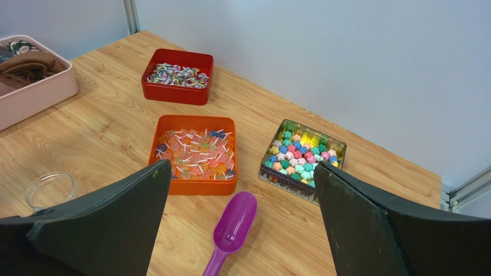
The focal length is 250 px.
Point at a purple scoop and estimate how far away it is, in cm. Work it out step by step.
Pixel: (231, 232)
Edge pixels: (215, 228), (244, 242)
Span in pixels = √((244 − 215)² + (242 − 228)²) = 32 px
Physical span ≈ 5.8 cm
Distance = focal length × physical span / span in pixels = 250 × 5.8 / 32 = 45.3 cm
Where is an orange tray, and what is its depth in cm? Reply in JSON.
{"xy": [188, 187], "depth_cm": 50.6}
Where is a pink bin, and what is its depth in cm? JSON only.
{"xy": [26, 101], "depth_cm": 57.5}
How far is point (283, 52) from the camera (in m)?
0.70
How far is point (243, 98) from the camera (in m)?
0.77
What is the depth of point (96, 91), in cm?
69.8
